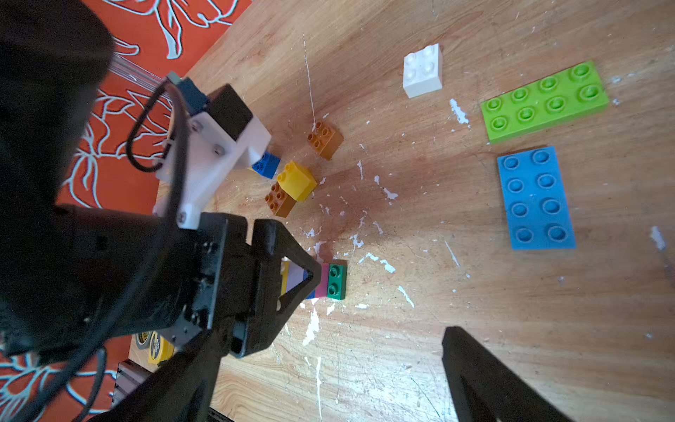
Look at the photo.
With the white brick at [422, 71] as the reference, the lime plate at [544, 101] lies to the right in the picture.
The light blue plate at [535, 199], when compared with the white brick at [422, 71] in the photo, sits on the right.
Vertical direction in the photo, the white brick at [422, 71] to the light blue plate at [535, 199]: down.
